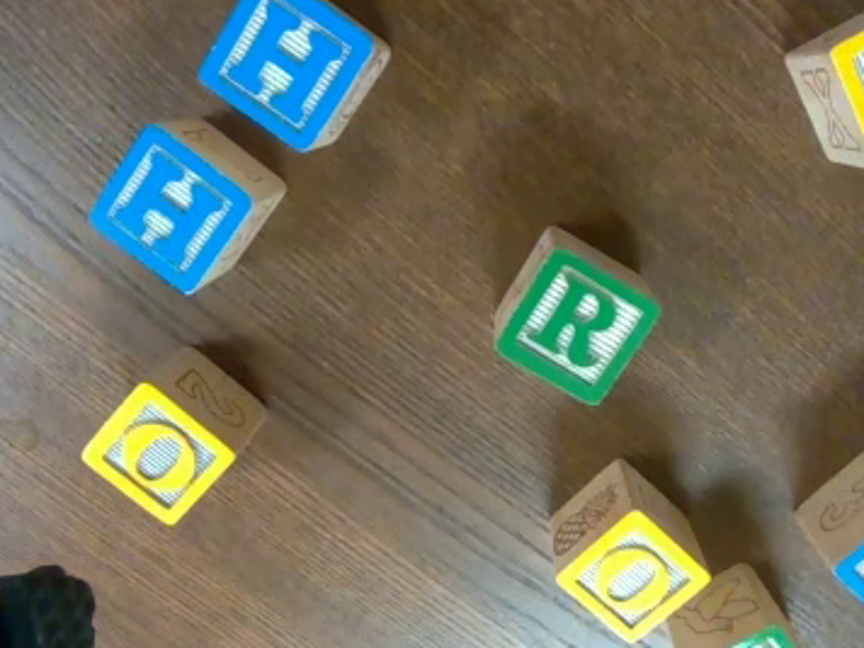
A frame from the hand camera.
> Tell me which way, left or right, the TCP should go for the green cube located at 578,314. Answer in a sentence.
Relative to the end effector, the green cube located at 578,314 falls on the right.
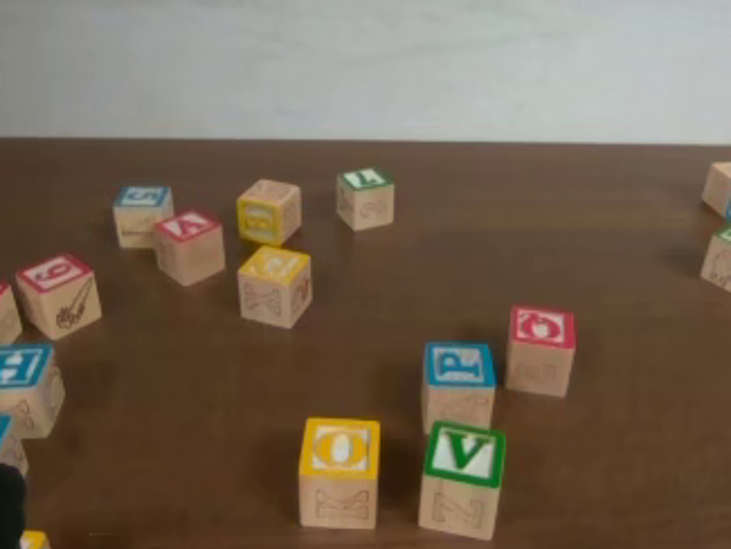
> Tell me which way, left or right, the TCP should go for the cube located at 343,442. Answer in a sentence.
Relative to the end effector, the cube located at 343,442 falls on the left.
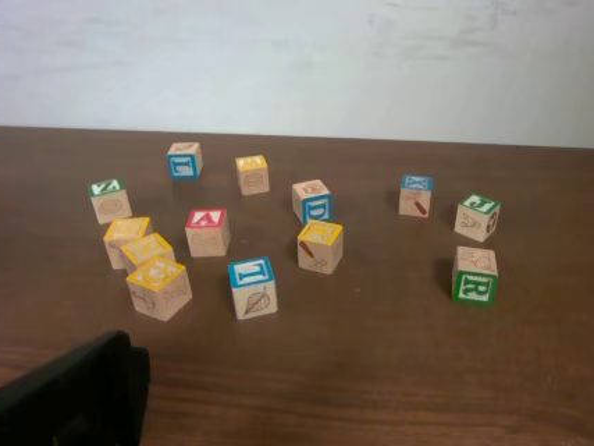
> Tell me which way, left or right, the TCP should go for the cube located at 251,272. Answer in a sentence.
Relative to the end effector, the cube located at 251,272 falls on the left.
